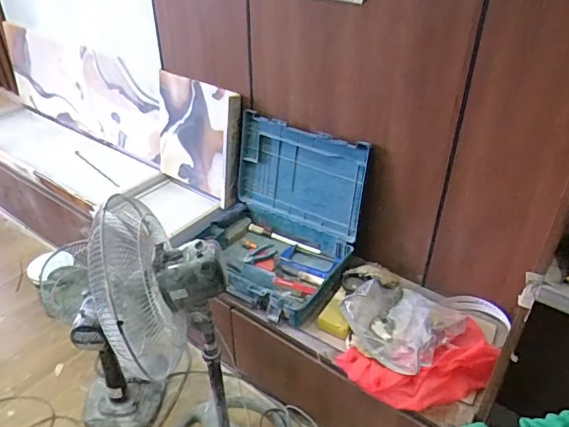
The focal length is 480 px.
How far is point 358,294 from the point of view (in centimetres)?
144.2

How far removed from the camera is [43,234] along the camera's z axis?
8.059 ft

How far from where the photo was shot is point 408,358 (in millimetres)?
1317

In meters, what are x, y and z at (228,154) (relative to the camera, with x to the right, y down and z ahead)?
(-0.209, -0.219, 1.798)

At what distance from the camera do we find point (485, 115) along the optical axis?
46.88 inches

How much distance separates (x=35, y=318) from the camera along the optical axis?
2061 millimetres

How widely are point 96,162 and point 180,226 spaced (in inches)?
29.15

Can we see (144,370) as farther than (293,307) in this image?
No

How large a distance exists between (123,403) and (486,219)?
4.325 feet

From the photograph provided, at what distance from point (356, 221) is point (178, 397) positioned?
88.9 centimetres

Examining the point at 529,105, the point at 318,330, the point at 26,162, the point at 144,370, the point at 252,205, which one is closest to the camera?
the point at 144,370

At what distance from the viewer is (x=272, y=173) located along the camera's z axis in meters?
1.75

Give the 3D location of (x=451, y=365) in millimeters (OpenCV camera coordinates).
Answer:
(431, 395, 1254)

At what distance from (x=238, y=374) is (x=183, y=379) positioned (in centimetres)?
20.8

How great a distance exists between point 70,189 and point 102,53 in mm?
607

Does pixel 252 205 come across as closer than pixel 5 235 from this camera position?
Yes

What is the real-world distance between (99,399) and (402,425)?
1.00m

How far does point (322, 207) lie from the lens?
166.7cm

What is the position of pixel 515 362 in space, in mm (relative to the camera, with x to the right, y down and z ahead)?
(524, 339, 1101)

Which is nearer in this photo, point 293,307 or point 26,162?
point 293,307

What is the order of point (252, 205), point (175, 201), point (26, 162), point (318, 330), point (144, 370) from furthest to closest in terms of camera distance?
point (26, 162) > point (175, 201) > point (252, 205) > point (318, 330) > point (144, 370)

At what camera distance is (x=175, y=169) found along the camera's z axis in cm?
210.8

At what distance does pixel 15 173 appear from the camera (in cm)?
228.6
